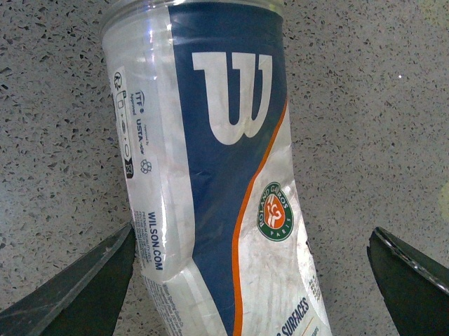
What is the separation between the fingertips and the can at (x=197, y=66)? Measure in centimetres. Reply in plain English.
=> roughly 5.9 cm
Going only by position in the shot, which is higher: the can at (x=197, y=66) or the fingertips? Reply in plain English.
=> The can at (x=197, y=66) is higher in the shot.
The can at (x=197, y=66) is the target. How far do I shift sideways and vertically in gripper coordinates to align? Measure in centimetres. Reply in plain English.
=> The gripper should go 1.6 cm to the left and 5.5 cm up.
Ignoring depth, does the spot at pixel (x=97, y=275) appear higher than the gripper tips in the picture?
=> No.
